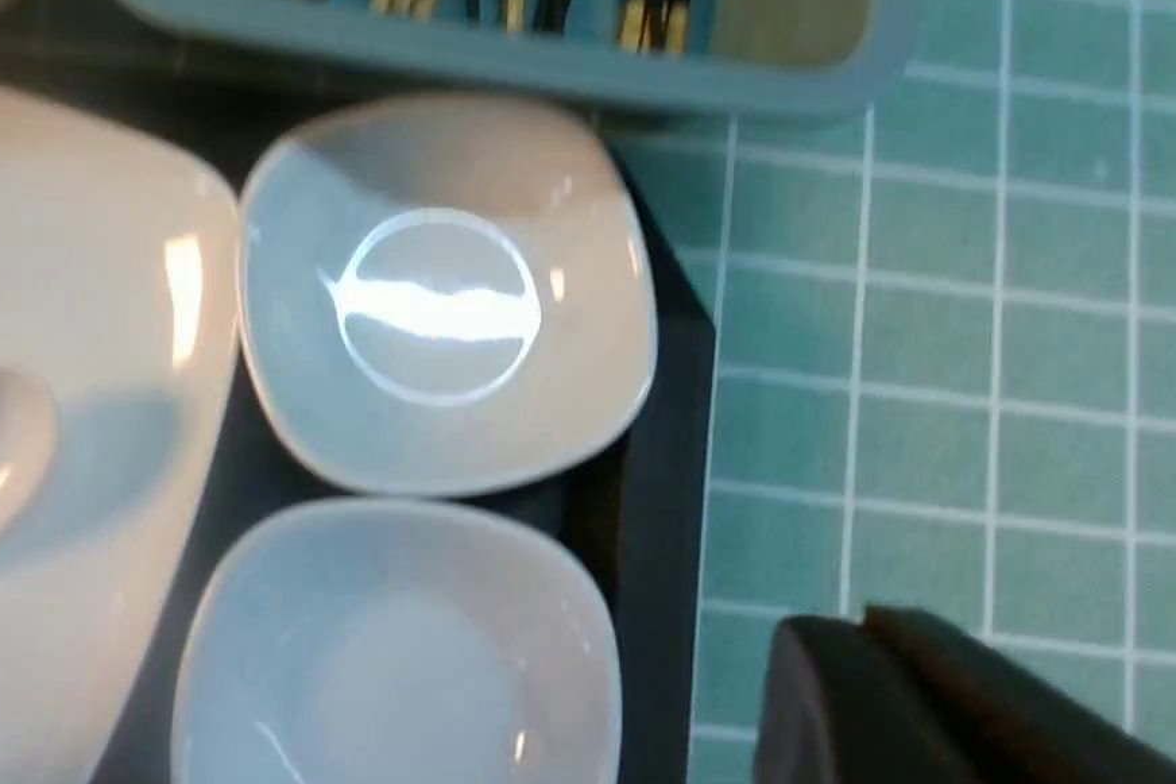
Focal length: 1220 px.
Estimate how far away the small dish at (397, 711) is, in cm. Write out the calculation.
Physical size ≈ 13.0 cm
Edge pixels: (180, 675), (619, 675)
Apparent size = 619 - 180 = 439 px
Distance = focal length * physical size / apparent size = 1220 * 13.0 / 439 = 36.1 cm
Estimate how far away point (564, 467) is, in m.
0.388
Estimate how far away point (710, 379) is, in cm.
37.6
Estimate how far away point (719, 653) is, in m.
0.395
